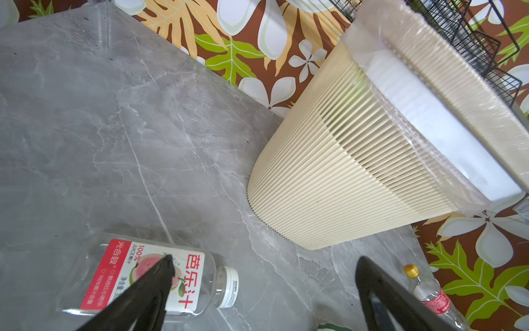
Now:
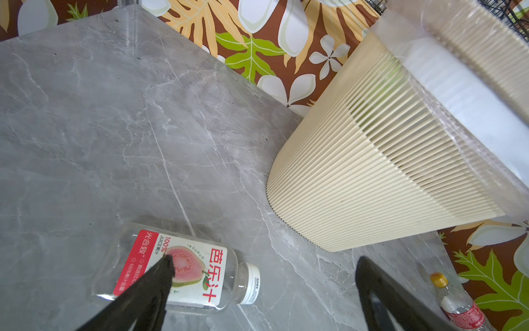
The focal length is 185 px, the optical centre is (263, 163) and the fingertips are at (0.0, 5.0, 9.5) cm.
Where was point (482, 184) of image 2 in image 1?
[437, 183]
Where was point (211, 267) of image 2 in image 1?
[188, 273]
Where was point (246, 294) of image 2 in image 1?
[224, 297]
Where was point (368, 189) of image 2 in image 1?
[341, 189]
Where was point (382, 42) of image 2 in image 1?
[349, 51]
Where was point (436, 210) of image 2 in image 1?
[401, 207]
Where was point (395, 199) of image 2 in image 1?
[365, 198]
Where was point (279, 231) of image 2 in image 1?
[259, 232]
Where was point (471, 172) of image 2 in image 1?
[427, 173]
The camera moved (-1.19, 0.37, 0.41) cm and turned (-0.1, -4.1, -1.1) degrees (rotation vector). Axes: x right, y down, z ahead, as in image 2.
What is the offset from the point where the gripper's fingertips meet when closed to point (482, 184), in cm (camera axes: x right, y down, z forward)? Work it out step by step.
Match in image 1: (437, 183)
Lens distortion: small
Corrected for the turn = (437, 183) rotated by (0.1, 4.1, 1.1) degrees = (463, 188)
Shift in x = 463 - 482 = -19 px
Pixels from centre = 463 - 263 = 200 px
Depth = (focal length * move right - pixels from centre * move ahead) / shift = (185 * (-1.19) - 200 * 0.41) / (-19) = (-220.15 - 82) / (-19) = -302.15 / (-19) = 15.9 cm
Right of the camera = (x - centre x) * depth / focal length = (482 - 263) * 15.9 / 185 = 18.8 cm
Down from the camera = (y - centre y) * depth / focal length = (184 - 163) * 15.9 / 185 = 1.8 cm
Offset = (right, down, depth) - fingertips = (18.8, 1.8, 15.9) - (0.0, 5.0, 9.5) = (18.8, -3.2, 6.4) cm
Between the fingers? no
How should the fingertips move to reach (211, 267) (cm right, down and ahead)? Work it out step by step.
Match in image 1: (188, 273)
Lens distortion: small
Corrected for the turn = (188, 273) rotated by (0.1, 4.1, 1.1) degrees = (201, 268)
Shift in x = 201 - 211 = -10 px
Pixels from centre = 201 - 263 = -62 px
Depth = (focal length * move right - pixels from centre * move ahead) / shift = (185 * (-1.19) - (-62) * 0.41) / (-10) = (-220.15 - (-25.42)) / (-10) = -194.73 / (-10) = 19.5 cm
Right of the camera ~ -5.4 cm
Down from the camera ~ 10.3 cm
Offset = (right, down, depth) - fingertips = (-5.4, 10.3, 19.5) - (0.0, 5.0, 9.5) = (-5.4, 5.3, 10.0) cm
Between the fingers? no
